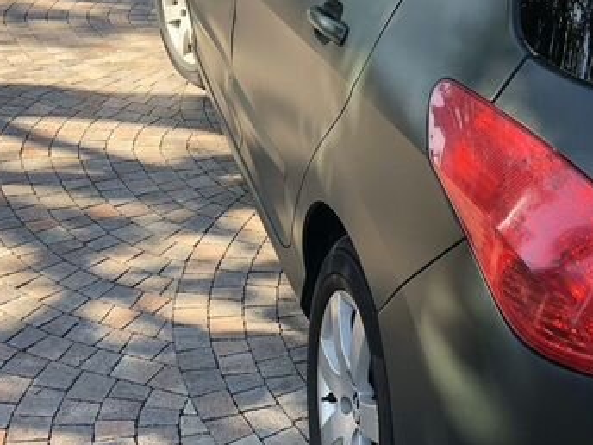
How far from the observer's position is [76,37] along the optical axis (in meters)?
6.22

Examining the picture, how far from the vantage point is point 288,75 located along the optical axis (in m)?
2.82

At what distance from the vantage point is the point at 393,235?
199cm

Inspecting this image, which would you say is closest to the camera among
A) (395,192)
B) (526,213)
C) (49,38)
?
(526,213)

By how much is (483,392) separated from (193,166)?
3.11 meters

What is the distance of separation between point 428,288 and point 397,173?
0.27 metres

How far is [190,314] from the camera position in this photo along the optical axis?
3.54 metres

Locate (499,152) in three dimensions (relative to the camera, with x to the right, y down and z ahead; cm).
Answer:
(35, -12, 169)

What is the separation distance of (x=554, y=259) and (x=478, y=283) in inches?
6.5

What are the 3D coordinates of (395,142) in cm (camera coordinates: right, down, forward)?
(20, -16, 202)

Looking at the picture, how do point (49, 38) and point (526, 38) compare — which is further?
point (49, 38)

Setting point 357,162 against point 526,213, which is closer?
point 526,213

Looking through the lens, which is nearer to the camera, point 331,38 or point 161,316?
point 331,38

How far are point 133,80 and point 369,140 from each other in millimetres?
3633

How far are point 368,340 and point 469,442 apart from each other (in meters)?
0.49

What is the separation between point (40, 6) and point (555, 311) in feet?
19.0

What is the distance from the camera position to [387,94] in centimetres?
211

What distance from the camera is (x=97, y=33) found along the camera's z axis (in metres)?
6.31

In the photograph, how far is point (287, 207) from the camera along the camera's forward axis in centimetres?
285

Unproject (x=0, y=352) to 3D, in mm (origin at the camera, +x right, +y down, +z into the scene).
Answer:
(-930, 408, 3346)

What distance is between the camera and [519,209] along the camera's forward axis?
163cm

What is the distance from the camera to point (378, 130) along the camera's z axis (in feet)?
6.94

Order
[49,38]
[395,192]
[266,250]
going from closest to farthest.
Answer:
1. [395,192]
2. [266,250]
3. [49,38]
